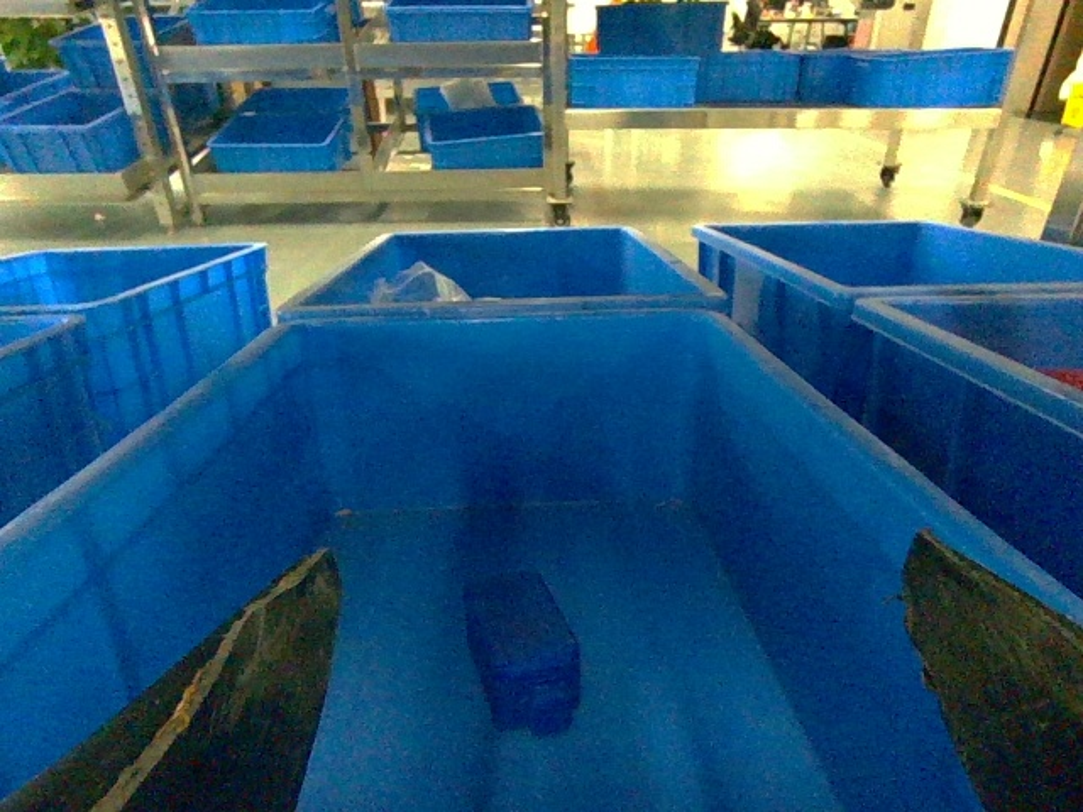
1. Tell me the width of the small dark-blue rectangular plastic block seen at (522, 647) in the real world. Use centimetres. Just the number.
5.4
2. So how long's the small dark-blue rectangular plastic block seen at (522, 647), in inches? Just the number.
3.3
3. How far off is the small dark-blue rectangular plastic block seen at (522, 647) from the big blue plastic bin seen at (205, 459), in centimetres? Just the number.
18.2
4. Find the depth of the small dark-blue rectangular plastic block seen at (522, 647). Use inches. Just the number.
13.2
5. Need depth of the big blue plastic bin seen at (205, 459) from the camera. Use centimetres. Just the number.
33.9
